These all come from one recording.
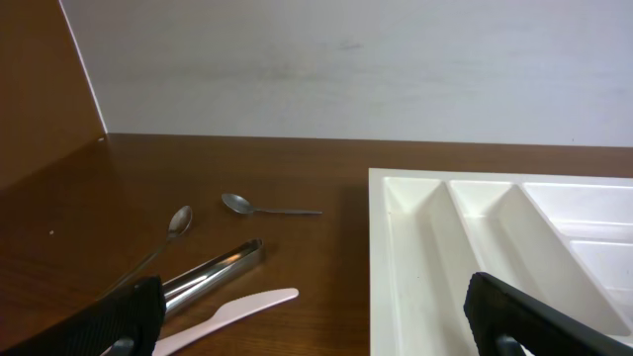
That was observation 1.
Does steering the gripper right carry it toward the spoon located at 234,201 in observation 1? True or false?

False.

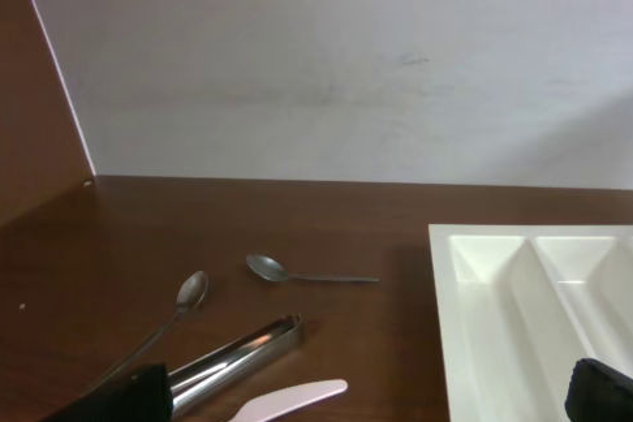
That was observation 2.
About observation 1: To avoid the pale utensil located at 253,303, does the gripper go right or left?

right

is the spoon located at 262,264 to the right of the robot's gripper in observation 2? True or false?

False.

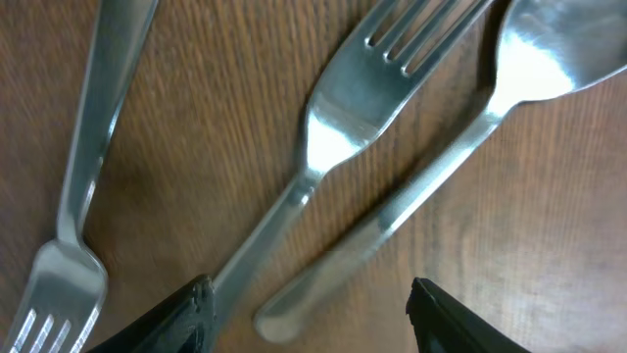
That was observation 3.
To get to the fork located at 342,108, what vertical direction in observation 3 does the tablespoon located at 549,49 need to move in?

down

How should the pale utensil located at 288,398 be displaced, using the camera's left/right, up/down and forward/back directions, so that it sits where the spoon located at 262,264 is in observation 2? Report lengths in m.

left by 0.05, up by 0.09, forward by 0.13

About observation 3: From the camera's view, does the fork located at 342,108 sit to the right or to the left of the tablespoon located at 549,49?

left

